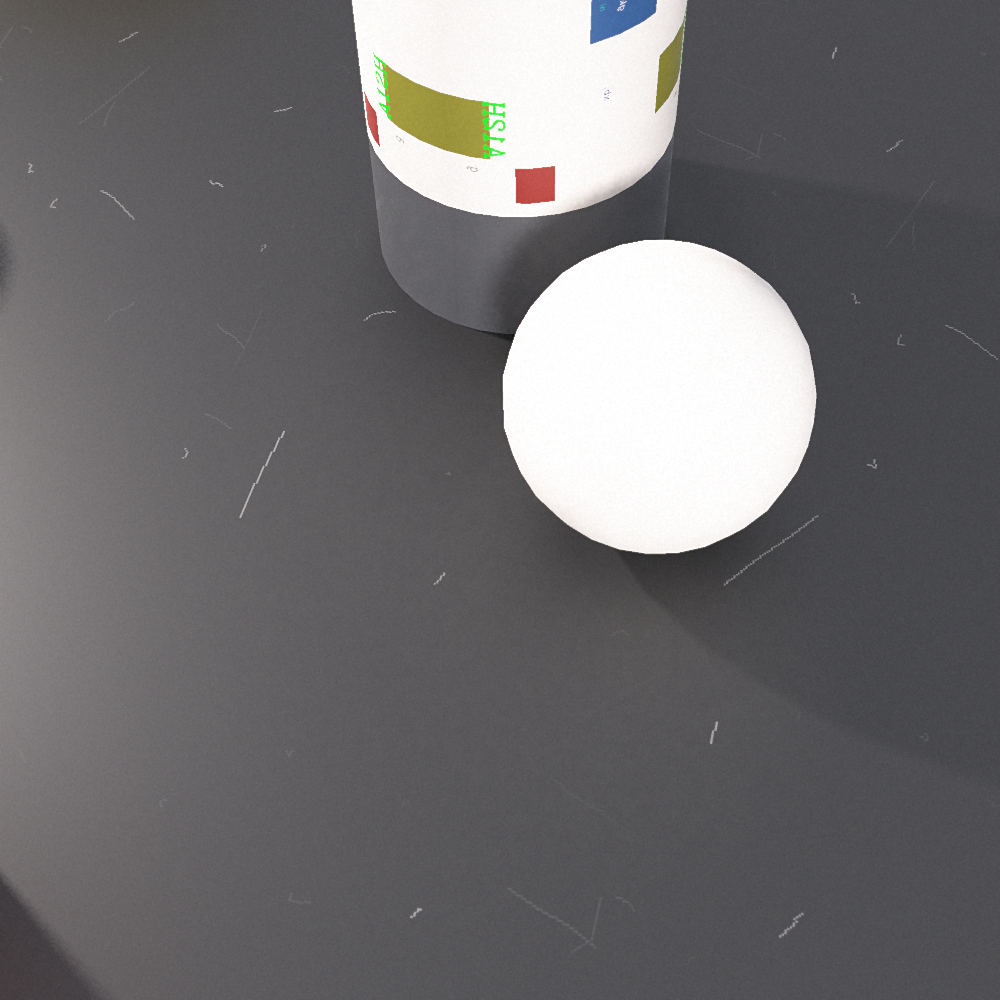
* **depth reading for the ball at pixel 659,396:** 0.289 m
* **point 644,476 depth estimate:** 0.294 m
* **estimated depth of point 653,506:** 0.299 m
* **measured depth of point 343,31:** 0.453 m
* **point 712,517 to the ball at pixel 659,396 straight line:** 0.030 m
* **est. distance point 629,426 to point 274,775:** 0.102 m
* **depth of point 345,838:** 0.300 m
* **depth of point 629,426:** 0.291 m
